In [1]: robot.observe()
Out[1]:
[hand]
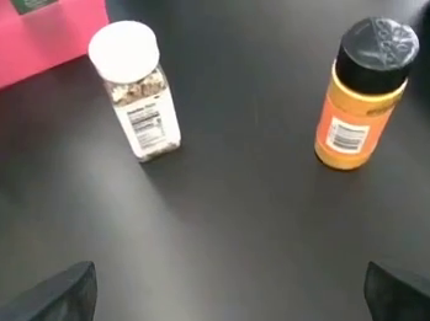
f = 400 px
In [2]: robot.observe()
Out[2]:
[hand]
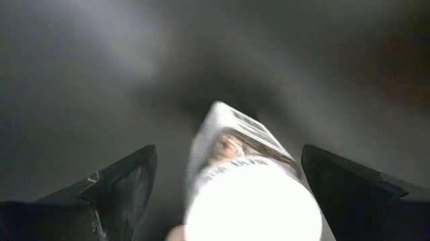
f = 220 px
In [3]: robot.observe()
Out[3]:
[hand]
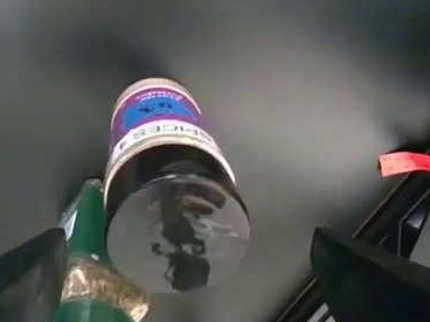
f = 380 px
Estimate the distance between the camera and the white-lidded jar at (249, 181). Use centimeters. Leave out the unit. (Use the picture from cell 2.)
6.8
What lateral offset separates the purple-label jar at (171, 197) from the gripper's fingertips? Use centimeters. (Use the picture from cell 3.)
left: 0.8
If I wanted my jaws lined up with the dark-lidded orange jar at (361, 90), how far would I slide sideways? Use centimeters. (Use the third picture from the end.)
right: 8.7
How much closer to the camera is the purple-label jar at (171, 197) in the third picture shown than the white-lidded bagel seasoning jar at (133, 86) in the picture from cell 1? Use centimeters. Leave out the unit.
16.4
